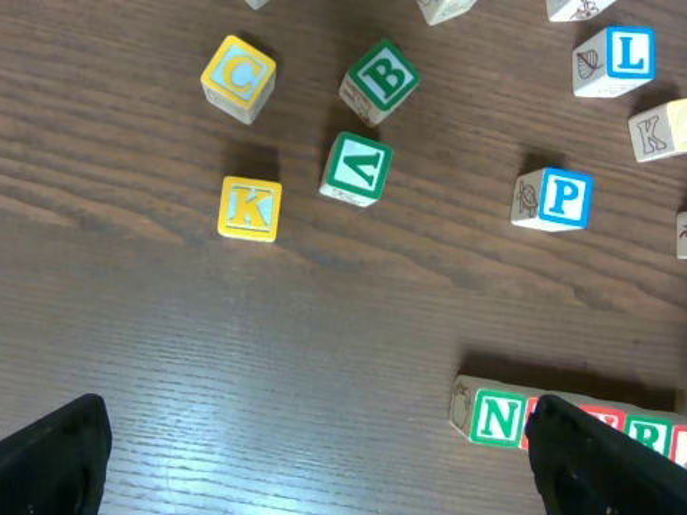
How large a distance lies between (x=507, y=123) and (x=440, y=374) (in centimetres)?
16.0

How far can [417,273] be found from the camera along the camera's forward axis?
0.28 meters

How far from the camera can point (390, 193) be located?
0.28 m

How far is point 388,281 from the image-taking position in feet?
0.92

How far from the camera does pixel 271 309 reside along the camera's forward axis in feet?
0.88

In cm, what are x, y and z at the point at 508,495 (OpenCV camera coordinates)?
(10.2, 14.7, 29.2)

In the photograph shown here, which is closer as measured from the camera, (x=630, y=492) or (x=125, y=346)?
(x=630, y=492)

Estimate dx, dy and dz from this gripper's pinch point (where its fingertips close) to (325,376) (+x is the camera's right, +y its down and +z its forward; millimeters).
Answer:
(-4, 36, 178)

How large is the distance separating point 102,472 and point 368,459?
212 millimetres

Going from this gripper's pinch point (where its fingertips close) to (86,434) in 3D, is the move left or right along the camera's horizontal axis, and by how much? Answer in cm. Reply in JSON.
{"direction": "left", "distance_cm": 4.1}

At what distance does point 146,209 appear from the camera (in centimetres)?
25.7

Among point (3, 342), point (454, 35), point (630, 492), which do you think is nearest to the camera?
point (630, 492)

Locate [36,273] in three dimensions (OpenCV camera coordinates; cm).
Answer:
(-17.0, 0.9, 24.6)

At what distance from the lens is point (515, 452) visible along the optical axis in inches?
11.54

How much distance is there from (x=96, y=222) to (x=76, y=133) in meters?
0.05

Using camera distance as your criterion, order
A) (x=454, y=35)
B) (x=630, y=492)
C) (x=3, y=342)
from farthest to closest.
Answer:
1. (x=454, y=35)
2. (x=3, y=342)
3. (x=630, y=492)

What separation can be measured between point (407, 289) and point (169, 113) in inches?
6.78

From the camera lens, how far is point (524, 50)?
0.974 feet

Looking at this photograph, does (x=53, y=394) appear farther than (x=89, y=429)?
Yes

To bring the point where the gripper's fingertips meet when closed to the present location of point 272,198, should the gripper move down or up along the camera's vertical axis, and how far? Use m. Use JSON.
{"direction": "up", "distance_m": 0.064}

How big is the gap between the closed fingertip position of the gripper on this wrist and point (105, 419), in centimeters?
4.2

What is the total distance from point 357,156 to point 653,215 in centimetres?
20.5

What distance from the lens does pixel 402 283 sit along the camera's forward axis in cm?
28.2

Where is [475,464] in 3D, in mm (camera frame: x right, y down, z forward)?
(80, 127, 289)

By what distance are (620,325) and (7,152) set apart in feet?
1.25

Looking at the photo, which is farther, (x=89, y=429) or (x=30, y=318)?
(x=30, y=318)

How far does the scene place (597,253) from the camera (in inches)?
11.96
